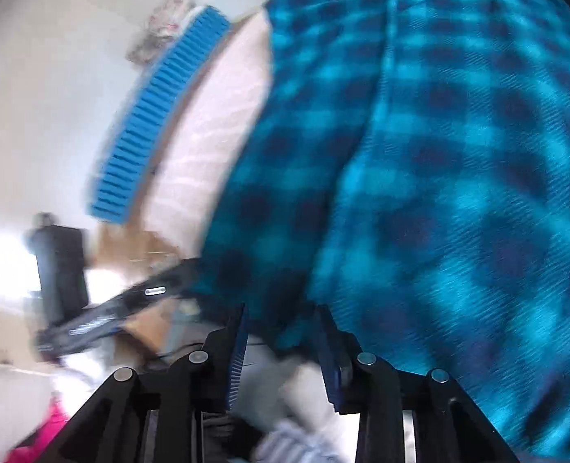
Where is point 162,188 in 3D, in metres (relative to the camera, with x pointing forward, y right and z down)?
(0.430, -0.230, -0.083)

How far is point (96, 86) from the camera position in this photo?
5.042 feet

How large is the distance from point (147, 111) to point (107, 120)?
910 mm

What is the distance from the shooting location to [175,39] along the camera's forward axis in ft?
4.322

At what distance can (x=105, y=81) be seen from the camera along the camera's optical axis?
1.565 metres

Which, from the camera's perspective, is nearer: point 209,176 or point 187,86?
point 209,176

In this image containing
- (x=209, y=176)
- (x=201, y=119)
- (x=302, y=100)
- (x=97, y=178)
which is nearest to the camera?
(x=302, y=100)

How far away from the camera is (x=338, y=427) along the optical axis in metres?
0.240

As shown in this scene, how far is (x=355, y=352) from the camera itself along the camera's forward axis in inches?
2.81

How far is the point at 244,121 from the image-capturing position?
0.287 metres

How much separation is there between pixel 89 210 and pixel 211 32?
5.071 feet

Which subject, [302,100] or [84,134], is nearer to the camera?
[302,100]

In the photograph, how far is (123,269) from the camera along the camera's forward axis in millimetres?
1238

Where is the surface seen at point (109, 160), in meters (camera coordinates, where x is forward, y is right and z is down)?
(1.250, -1.089, -0.460)

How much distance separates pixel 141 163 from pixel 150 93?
49.1 cm

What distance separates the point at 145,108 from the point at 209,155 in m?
1.470

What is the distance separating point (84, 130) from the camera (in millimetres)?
1628
